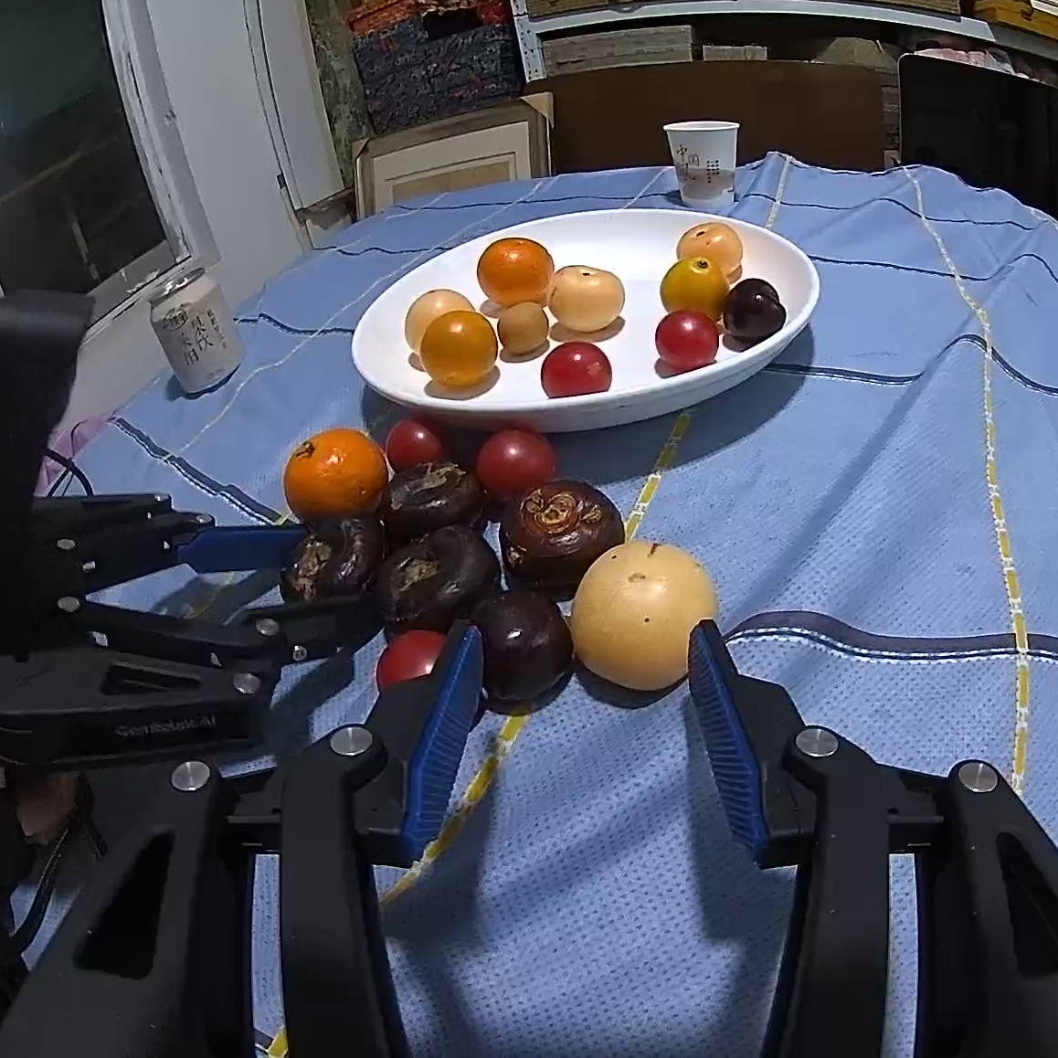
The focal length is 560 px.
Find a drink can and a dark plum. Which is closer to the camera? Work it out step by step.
Drink can: at (195, 332), depth ~ 33.9 cm
Dark plum: at (524, 643), depth ~ 15.0 cm
Comparison: 15.0 < 33.9
Answer: dark plum
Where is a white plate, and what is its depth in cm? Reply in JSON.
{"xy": [584, 417], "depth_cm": 21.3}
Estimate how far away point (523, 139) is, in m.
1.23
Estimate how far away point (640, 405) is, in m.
0.21
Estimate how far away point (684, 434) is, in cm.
23.7
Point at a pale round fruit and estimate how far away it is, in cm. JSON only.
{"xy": [642, 616], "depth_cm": 14.1}
